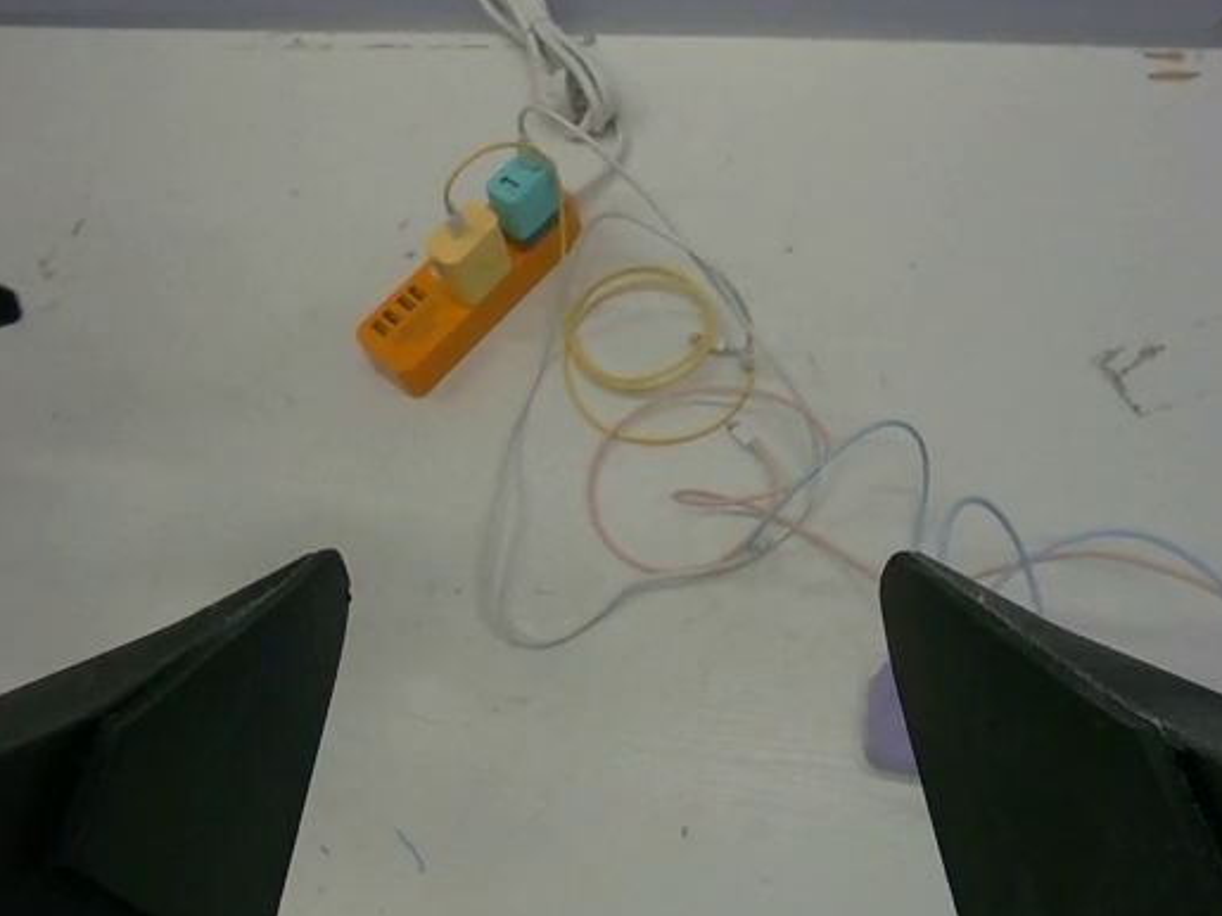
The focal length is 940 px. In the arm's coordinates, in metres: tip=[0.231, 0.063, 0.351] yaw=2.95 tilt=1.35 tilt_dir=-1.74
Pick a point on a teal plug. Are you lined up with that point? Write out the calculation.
Teal plug: at (520, 191)
Spot straight below the gripper: (703, 817)
Offset right in the picture ≈ -0.087 m
Offset up in the picture ≈ 0.326 m
Picture right, in the arm's axes = (cos(yaw), sin(yaw)) = (cos(2.95), sin(2.95)) = (-0.982, 0.190)
Picture up, in the arm's axes = (-sin(yaw), cos(yaw)) = (-0.190, -0.982)
Move = offset right * picture right + offset up * picture up = -0.087 * (-0.982, 0.190) + 0.326 * (-0.190, -0.982) = (0.023, -0.337) m
Target = tip + move = (0.231, 0.063) + (0.023, -0.337) = (0.254, -0.274) m
Distance to move = sqrt(0.023^2 + (-0.337)^2) = 0.338 m
Lined up (within 0.02 m)? 0.338 >= 0.02, so no
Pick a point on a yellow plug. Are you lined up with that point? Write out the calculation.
Yellow plug: at (468, 250)
Spot straight below the gripper: (703, 817)
Offset right in the picture ≈ -0.116 m
Offset up in the picture ≈ 0.291 m
Picture right, in the arm's axes = (cos(yaw), sin(yaw)) = (cos(2.95), sin(2.95)) = (-0.982, 0.190)
Picture up, in the arm's axes = (-sin(yaw), cos(yaw)) = (-0.190, -0.982)
Move = offset right * picture right + offset up * picture up = -0.116 * (-0.982, 0.190) + 0.291 * (-0.190, -0.982) = (0.059, -0.308) m
Target = tip + move = (0.231, 0.063) + (0.059, -0.308) = (0.290, -0.245) m
Distance to move = sqrt(0.059^2 + (-0.308)^2) = 0.314 m
Lined up (within 0.02 m)? 0.314 >= 0.02, so no
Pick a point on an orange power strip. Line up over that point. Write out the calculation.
Orange power strip: at (425, 328)
Spot straight below the gripper: (703, 817)
Offset right in the picture ≈ -0.151 m
Offset up in the picture ≈ 0.270 m
Picture right, in the arm's axes = (cos(yaw), sin(yaw)) = (cos(2.95), sin(2.95)) = (-0.982, 0.190)
Picture up, in the arm's axes = (-sin(yaw), cos(yaw)) = (-0.190, -0.982)
Move = offset right * picture right + offset up * picture up = -0.151 * (-0.982, 0.190) + 0.270 * (-0.190, -0.982) = (0.097, -0.294) m
Target = tip + move = (0.231, 0.063) + (0.097, -0.294) = (0.328, -0.231) m
Distance to move = sqrt(0.097^2 + (-0.294)^2) = 0.310 m
Lined up already (within 0.02 m)? 0.310 >= 0.02, so no
